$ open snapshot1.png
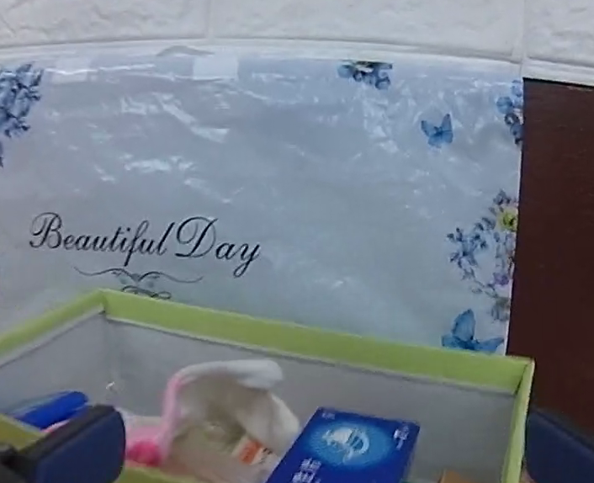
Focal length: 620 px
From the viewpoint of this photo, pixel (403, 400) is 33.8 cm away.
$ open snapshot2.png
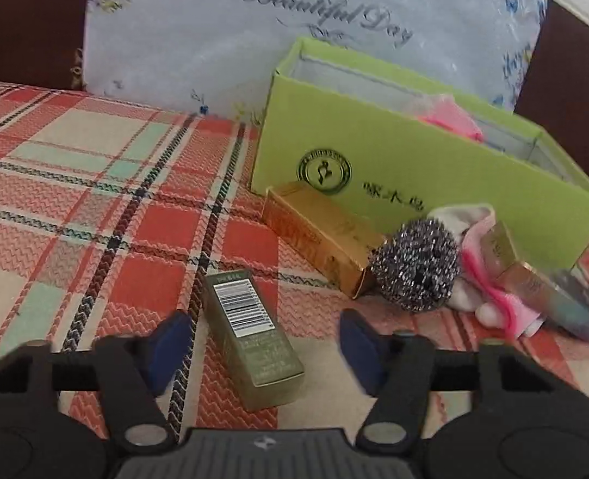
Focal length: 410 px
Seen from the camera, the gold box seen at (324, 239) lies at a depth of 22.6 cm.
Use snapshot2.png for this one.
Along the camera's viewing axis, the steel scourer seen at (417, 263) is 18.9 cm out.
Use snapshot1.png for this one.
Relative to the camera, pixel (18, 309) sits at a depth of 44.1 cm.
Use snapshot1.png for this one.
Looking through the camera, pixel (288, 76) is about 37.1 cm away.
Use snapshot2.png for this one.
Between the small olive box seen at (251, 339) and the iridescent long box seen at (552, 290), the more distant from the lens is the iridescent long box.
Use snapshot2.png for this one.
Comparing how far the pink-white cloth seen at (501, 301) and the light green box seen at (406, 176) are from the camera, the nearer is the pink-white cloth.
